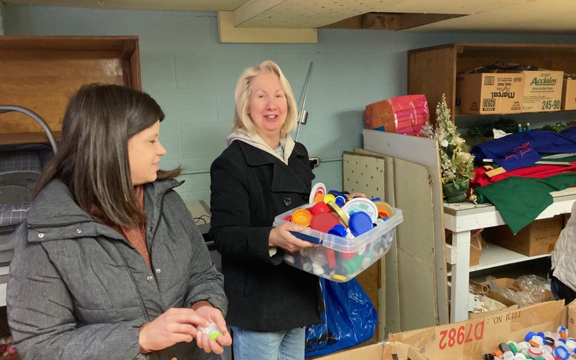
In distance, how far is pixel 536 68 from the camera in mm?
2717

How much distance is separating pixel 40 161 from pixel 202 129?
83 cm

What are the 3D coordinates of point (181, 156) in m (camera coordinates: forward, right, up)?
(2.34, -0.59, 0.13)

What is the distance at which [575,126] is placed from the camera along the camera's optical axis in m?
2.82

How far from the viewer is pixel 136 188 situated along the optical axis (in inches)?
45.4

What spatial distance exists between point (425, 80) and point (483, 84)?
348 millimetres

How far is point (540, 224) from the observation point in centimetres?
244

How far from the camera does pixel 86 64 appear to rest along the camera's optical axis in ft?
6.77

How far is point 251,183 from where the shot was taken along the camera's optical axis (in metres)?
1.44

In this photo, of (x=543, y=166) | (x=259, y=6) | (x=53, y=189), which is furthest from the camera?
(x=543, y=166)

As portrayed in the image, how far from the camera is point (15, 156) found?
1794mm

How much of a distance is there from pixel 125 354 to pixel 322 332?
132 cm

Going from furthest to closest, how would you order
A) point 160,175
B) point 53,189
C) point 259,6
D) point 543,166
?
1. point 543,166
2. point 259,6
3. point 160,175
4. point 53,189

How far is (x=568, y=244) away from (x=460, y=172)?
0.57 metres

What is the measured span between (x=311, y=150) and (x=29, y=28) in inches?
62.8

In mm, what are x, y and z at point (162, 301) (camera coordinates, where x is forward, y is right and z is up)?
(1061, -312, -302)

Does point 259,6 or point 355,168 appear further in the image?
point 355,168

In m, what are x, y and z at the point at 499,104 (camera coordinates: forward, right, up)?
(2.52, 1.25, 0.45)

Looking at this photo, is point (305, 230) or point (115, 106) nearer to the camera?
point (115, 106)

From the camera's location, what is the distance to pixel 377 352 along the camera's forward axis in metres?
1.17

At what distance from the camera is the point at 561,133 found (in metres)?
2.73

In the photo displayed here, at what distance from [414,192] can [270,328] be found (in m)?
1.08

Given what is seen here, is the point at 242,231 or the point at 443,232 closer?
the point at 242,231
